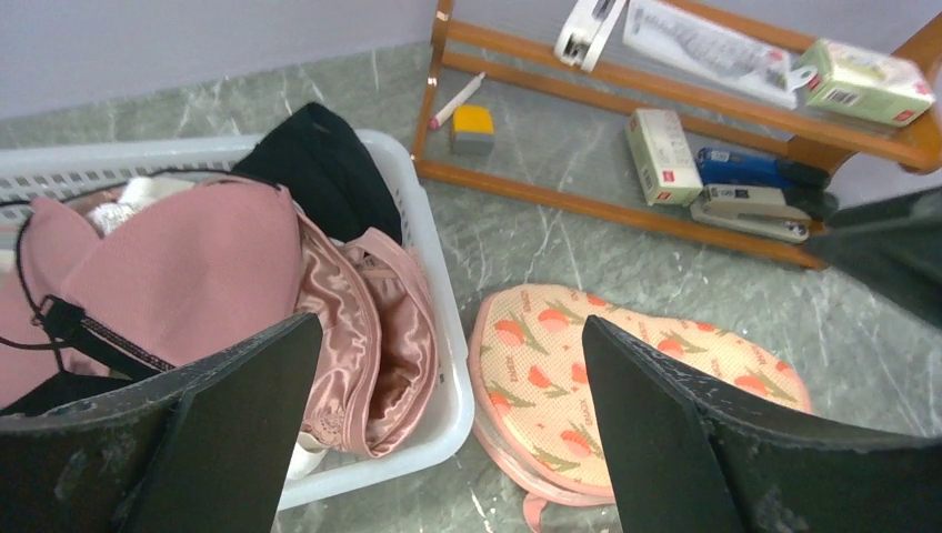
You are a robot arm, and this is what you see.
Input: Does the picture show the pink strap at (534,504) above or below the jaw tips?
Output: below
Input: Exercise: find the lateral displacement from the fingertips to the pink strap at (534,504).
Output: 2.3 in right
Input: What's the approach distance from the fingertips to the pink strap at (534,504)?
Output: 0.6 in
